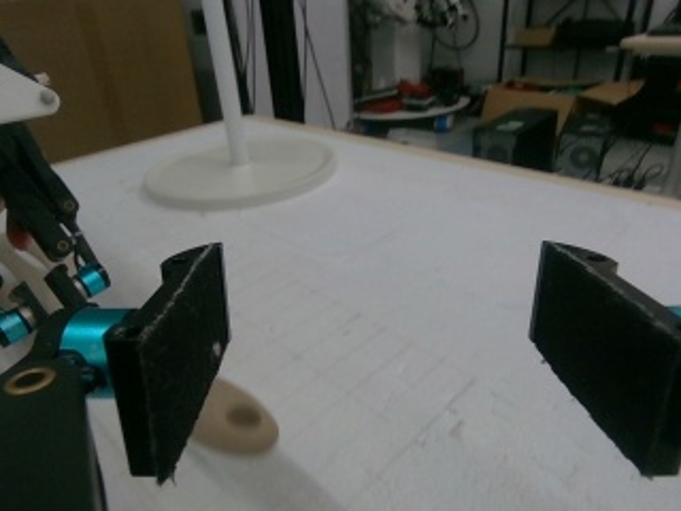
the spot at column 288, row 469 depth value ... 188mm
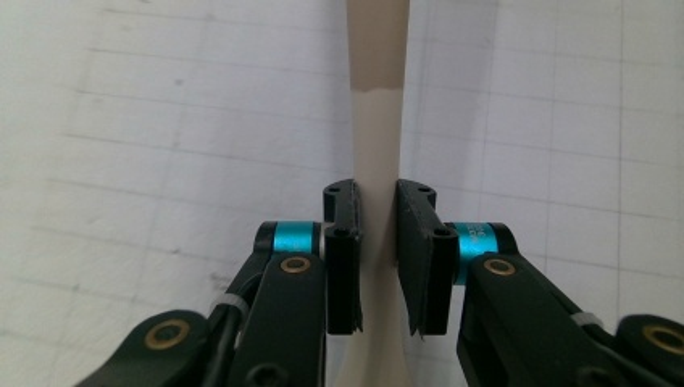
the spot at column 578, row 107 depth value ... 131mm
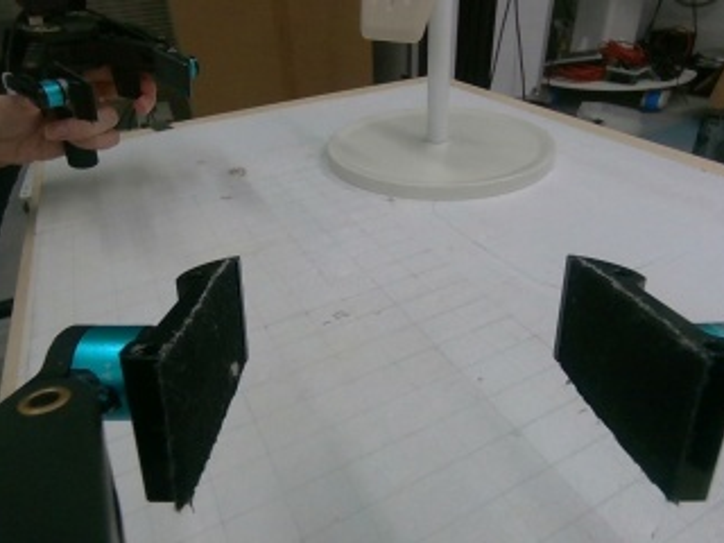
the spot at column 274, row 263 depth value ... 320mm
